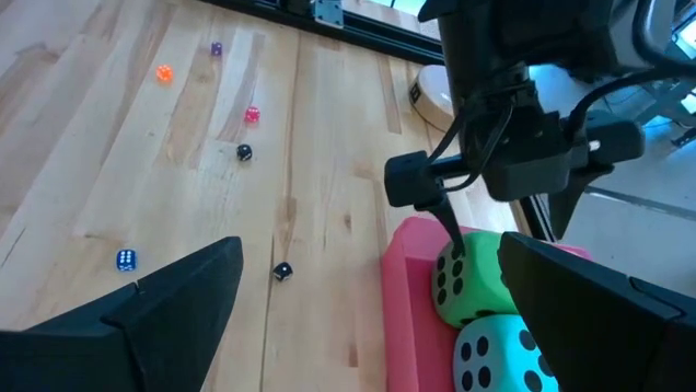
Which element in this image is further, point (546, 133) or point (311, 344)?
point (311, 344)

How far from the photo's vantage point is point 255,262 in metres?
0.350

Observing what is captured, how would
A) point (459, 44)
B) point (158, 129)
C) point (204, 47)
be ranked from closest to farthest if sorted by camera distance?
point (459, 44) → point (158, 129) → point (204, 47)

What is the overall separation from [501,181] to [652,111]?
11.691 ft

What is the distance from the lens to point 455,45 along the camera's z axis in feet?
0.811

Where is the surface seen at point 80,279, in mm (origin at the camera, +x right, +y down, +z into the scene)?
(-222, 69, 292)

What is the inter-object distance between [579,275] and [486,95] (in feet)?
0.647

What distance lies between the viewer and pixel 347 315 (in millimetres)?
351

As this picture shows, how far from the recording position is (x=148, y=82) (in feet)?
1.415

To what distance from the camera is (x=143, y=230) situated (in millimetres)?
331

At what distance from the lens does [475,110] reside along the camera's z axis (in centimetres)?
25.3

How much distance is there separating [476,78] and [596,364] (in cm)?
21.2

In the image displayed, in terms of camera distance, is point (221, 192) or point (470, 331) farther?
point (221, 192)

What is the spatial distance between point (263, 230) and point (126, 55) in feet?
0.970

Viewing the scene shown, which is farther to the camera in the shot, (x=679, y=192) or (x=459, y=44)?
(x=679, y=192)

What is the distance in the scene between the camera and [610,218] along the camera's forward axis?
6.878 feet

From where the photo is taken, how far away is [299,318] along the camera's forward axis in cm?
33.4

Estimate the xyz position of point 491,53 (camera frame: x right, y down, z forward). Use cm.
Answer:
(9.6, -9.5, 23.7)

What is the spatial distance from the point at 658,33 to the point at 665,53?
0.011 metres

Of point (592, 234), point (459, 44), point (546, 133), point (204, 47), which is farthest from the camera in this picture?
point (592, 234)

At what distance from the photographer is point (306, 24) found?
23.68 inches

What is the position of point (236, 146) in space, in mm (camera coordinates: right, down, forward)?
(-132, -59, 422)

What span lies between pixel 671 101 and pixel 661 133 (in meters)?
0.386
